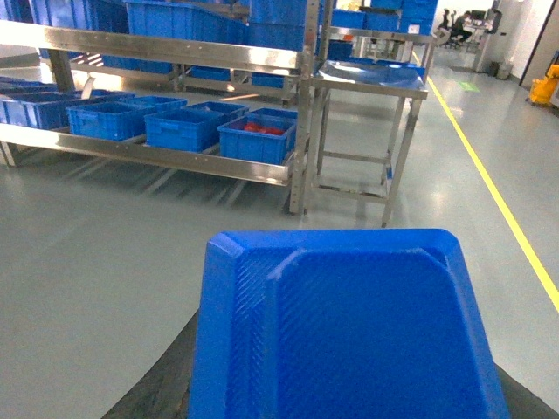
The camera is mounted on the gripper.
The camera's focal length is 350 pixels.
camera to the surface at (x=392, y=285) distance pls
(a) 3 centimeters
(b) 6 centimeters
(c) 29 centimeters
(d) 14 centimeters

b

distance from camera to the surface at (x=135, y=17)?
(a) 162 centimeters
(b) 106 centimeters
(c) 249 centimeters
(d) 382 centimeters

a

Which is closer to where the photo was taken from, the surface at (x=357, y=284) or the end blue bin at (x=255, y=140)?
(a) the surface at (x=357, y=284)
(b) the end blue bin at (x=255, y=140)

a

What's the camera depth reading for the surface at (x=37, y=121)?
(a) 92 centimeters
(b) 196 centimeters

b

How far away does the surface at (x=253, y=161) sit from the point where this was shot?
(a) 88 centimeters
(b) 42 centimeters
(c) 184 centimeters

c

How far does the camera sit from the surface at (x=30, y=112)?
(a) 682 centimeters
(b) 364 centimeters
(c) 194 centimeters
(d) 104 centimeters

c

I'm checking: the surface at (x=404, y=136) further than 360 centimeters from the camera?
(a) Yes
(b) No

b

